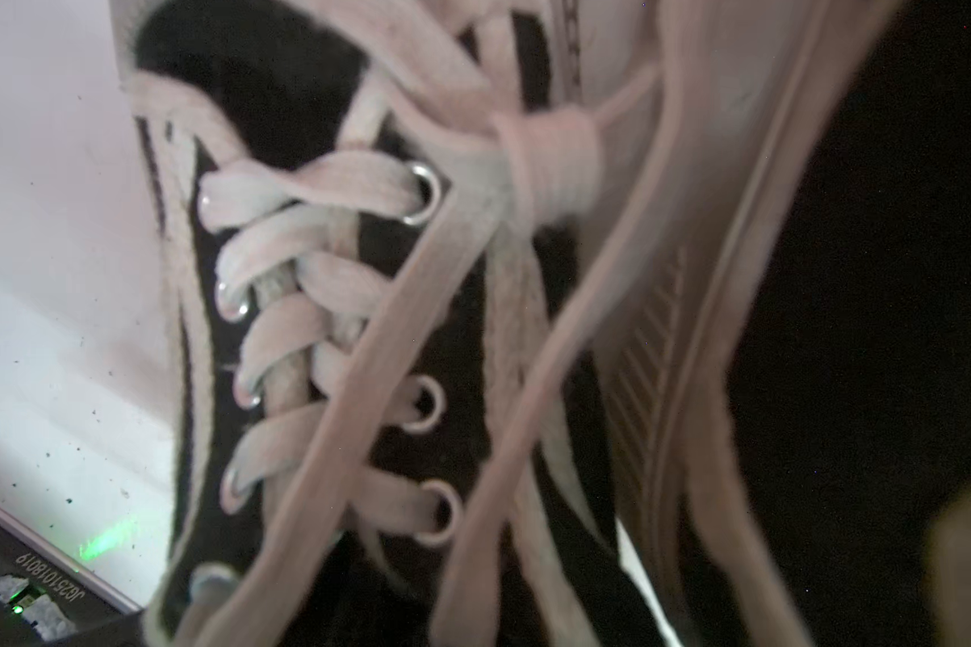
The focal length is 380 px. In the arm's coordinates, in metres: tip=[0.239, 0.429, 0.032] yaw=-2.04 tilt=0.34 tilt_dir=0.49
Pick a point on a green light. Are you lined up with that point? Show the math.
Green light: pixel (120, 532)
Where the gripper would land: (474, 459)
Gap right in the image ≈ -0.178 m
Gap up in the image ≈ -0.078 m
Image right, in the arm's axes = (cos(yaw), sin(yaw)) = (cos(-2.04), sin(-2.04)) = (-0.452, -0.892)
Image up, in the arm's axes = (-sin(yaw), cos(yaw)) = (0.892, -0.452)
Move = gap right · image right + gap up · image up = -0.178 · (-0.452, -0.892) + (-0.078) · (0.892, -0.452) = (0.011, 0.194) m
Goal = tip + move = (0.239, 0.429) + (0.011, 0.194) = (0.250, 0.623) m
Length of the move = √(0.011² + 0.194²) = 0.194 m
Lined up (within 0.02 m)? 0.194 ≥ 0.02, so no
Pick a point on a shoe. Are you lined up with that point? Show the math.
Shoe: pixel (385, 132)
Where the gripper would land: (474, 459)
Gap right in the image ≈ -0.006 m
Gap up in the image ≈ 0.082 m
Image right, in the arm's axes = (cos(yaw), sin(yaw)) = (cos(-2.04), sin(-2.04)) = (-0.452, -0.892)
Image up, in the arm's axes = (-sin(yaw), cos(yaw)) = (0.892, -0.452)
Move = gap right · image right + gap up · image up = -0.006 · (-0.452, -0.892) + 0.082 · (0.892, -0.452) = (0.076, -0.032) m
Goal = tip + move = (0.239, 0.429) + (0.076, -0.032) = (0.315, 0.397) m
Length of the move = √(0.076² + (-0.032)²) = 0.082 m
Lined up (within 0.02 m)? 0.082 ≥ 0.02, so no
